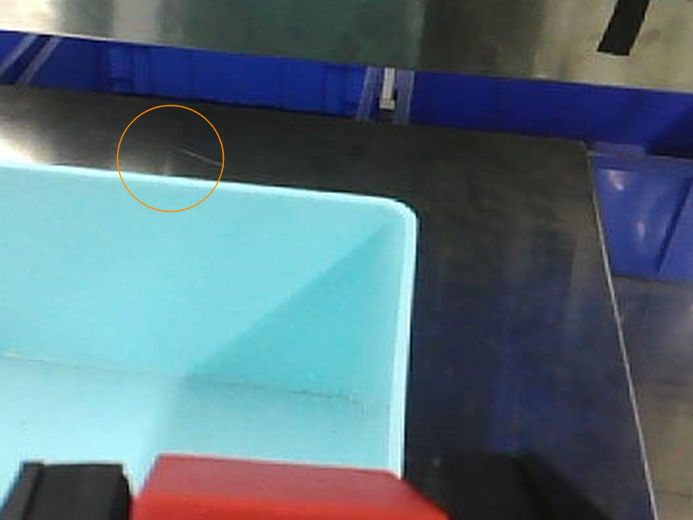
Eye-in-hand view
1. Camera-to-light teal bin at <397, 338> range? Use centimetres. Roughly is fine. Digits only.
31
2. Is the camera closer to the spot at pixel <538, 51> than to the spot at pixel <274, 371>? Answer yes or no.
No.
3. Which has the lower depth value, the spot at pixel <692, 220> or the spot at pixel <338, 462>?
spot at pixel <338, 462>
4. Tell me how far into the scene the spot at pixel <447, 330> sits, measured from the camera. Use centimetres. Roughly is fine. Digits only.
47
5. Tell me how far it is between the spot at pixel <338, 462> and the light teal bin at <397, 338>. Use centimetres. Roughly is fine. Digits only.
10
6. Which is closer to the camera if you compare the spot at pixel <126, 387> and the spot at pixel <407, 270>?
spot at pixel <407, 270>
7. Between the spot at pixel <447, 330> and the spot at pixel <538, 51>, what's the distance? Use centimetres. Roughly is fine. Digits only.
20
